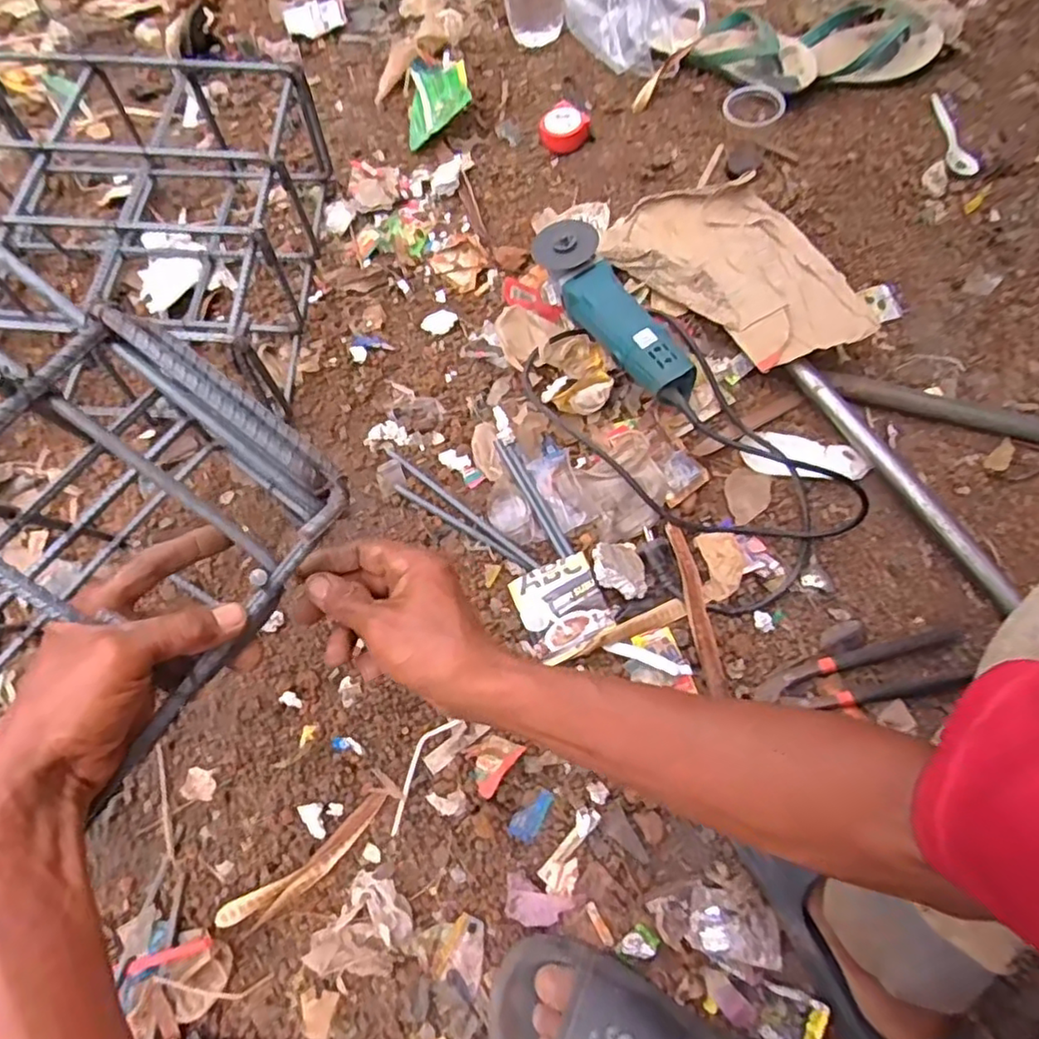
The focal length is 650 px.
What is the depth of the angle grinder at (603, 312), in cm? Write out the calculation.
Opposite edges: (549, 224), (682, 405)
Actual size across the line of sight ~ 25.8 cm
Apparent size = sqrt((682 - 549)**2 + (405 - 224)**2) = 225 px
Distance from the camera = focal length * actual size / apparent size = 650 * 25.8 / 225 = 74.5 cm
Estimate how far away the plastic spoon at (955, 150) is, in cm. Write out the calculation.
Opposite edges: (930, 95), (976, 174)
Actual size across the line of sight ~ 12.2 cm
Apparent size = sqrt((976 - 930)**2 + (174 - 95)**2) = 91 px
Distance from the camera = focal length * actual size / apparent size = 650 * 12.2 / 91 = 87.1 cm
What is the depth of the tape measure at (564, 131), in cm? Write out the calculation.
Opposite edges: (564, 100), (564, 155)
Actual size across the line of sight ~ 7.6 cm
Apparent size = 155 - 100 = 55 px
Distance from the camera = focal length * actual size / apparent size = 650 * 7.6 / 55 = 89.8 cm
